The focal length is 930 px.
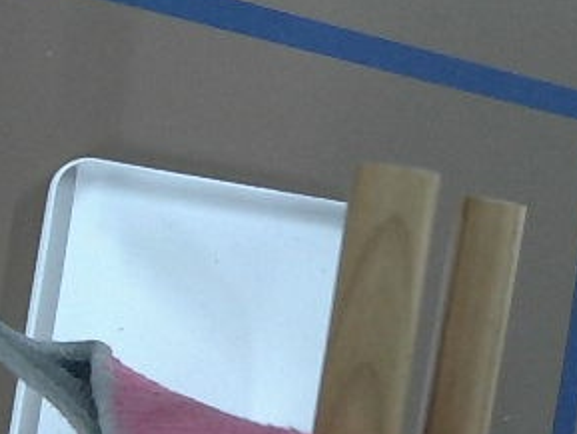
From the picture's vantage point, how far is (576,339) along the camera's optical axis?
0.336 m

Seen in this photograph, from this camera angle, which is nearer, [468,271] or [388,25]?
[468,271]

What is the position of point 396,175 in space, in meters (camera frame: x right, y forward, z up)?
(0.017, 0.151, 0.007)

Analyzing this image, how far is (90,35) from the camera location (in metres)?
0.264

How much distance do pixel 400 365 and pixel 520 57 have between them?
194 millimetres

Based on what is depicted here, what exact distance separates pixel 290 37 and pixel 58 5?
0.071 meters

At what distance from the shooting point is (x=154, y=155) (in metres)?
0.273

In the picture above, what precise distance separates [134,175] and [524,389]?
0.521 ft

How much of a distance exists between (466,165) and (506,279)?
4.94 inches

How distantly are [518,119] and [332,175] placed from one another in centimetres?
7.3

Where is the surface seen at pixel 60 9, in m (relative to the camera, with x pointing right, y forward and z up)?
(-0.064, 0.260, 0.058)

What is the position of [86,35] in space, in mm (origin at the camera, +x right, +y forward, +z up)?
(-57, 264, 52)

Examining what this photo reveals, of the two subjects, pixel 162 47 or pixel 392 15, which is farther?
pixel 392 15

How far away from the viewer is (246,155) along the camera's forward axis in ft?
0.932

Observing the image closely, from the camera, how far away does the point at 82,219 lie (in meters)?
0.262

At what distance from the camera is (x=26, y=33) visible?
25.7 centimetres

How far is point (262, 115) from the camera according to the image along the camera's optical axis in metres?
0.286

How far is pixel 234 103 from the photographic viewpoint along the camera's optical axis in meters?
0.282

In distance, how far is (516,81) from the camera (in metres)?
0.322

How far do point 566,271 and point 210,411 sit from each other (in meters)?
0.188

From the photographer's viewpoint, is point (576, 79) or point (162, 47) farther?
point (576, 79)

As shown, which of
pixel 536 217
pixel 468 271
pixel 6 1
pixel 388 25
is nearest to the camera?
pixel 468 271

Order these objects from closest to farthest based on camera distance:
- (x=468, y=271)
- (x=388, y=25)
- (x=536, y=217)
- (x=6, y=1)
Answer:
(x=468, y=271) → (x=6, y=1) → (x=388, y=25) → (x=536, y=217)
